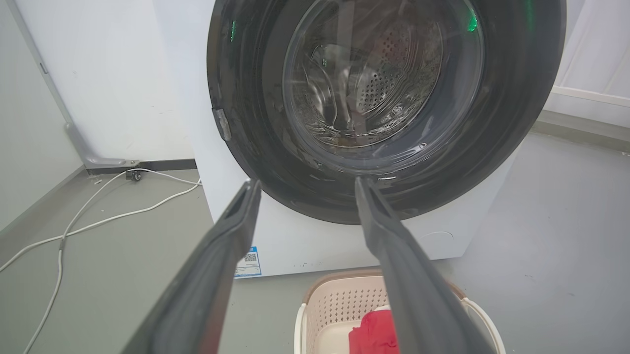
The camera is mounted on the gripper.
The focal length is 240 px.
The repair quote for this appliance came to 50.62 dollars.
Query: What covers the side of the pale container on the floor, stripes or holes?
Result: holes
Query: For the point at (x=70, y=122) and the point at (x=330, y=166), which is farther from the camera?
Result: point at (x=70, y=122)
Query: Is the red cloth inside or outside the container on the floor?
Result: inside
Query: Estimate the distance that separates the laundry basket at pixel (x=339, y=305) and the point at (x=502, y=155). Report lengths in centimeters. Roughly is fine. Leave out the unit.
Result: 42
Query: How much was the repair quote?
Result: 50.62 dollars
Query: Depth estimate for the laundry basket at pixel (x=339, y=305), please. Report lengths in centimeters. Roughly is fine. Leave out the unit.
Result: 51
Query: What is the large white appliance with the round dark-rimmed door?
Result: a washing machine
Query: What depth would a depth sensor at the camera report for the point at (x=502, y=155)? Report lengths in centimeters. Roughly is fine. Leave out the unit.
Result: 40
